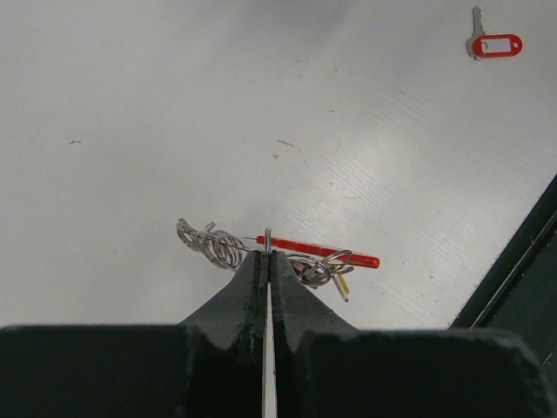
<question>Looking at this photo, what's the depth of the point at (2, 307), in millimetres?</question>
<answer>Roughly 378 mm.</answer>
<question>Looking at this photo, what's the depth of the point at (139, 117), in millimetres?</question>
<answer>Roughly 385 mm.</answer>
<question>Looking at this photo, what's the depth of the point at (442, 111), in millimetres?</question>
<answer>Roughly 376 mm.</answer>
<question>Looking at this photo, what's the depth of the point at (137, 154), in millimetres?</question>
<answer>Roughly 383 mm.</answer>
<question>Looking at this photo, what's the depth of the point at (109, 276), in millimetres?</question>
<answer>Roughly 376 mm.</answer>
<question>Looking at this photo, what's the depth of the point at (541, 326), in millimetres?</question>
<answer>Roughly 360 mm.</answer>
